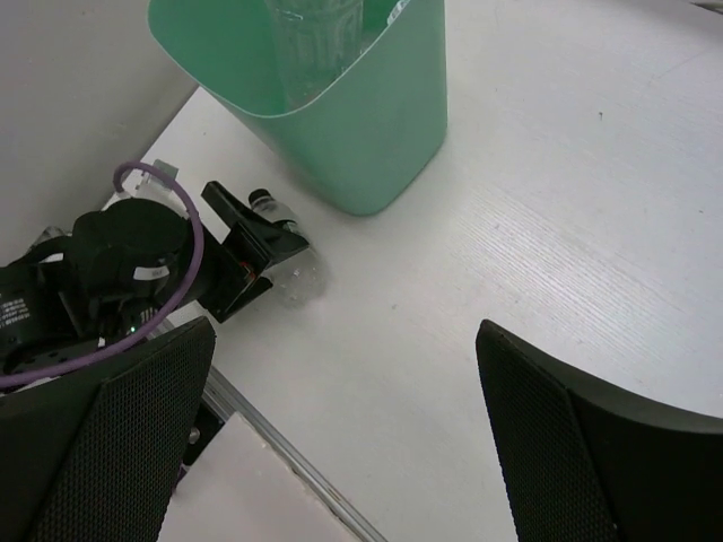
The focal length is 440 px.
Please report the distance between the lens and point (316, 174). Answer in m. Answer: 0.416 m
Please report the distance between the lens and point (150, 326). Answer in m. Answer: 0.355 m
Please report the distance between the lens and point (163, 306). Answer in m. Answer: 0.367 m
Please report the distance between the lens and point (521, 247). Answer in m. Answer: 0.498 m
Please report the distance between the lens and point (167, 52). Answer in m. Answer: 0.341 m
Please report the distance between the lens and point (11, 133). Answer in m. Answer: 0.562 m
